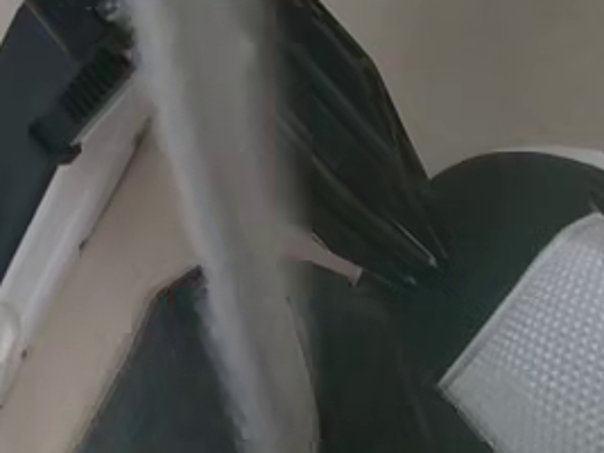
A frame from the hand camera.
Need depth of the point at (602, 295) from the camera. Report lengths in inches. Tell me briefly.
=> 6.2 inches or so.
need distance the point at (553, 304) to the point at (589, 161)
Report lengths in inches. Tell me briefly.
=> Looks like 1.7 inches.
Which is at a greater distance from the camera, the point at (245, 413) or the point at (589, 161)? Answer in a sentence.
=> The point at (589, 161) is more distant.
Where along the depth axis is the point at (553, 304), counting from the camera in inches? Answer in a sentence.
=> The camera is 6.4 inches from the point at (553, 304).
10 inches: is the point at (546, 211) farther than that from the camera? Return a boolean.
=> false
